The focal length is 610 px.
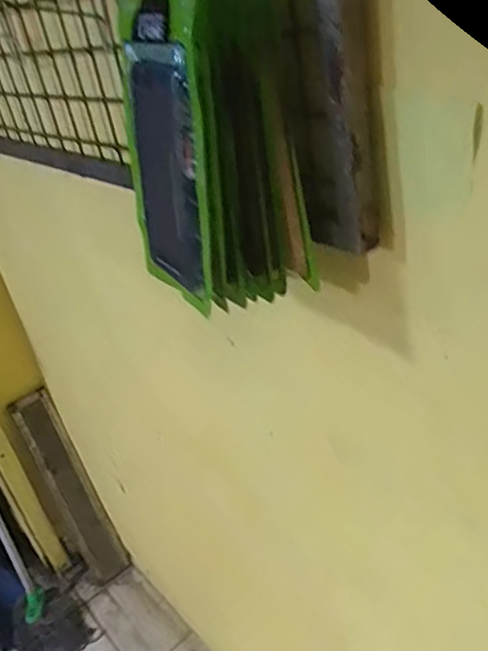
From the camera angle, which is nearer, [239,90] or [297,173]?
[239,90]

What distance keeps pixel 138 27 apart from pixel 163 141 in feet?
0.26

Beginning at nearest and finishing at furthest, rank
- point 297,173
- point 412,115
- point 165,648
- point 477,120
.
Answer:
1. point 477,120
2. point 412,115
3. point 297,173
4. point 165,648

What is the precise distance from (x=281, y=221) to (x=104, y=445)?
4.384ft

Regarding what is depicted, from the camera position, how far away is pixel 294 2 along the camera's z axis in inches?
15.57

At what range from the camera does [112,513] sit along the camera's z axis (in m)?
1.65

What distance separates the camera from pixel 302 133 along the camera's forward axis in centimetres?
43.0

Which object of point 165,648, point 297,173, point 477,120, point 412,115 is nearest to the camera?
point 477,120

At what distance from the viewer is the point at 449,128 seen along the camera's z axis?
361 millimetres

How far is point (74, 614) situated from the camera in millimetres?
1578

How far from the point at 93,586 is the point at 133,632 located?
0.18 meters

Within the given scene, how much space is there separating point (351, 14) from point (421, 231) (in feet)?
0.46

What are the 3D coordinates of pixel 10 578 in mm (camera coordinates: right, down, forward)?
(-632, 686, 1657)

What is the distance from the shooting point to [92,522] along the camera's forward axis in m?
1.66

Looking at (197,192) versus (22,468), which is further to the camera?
(22,468)

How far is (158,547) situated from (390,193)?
1.47m

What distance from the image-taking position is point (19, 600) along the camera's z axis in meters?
1.61

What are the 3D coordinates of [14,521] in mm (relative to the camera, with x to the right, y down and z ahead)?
(-653, 557, 1740)

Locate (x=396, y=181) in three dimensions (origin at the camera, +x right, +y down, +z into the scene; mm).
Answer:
(101, -95, 405)

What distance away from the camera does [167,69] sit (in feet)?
1.25

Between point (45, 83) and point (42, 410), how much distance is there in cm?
96.0

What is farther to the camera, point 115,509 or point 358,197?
point 115,509

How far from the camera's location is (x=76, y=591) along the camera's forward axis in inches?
66.78
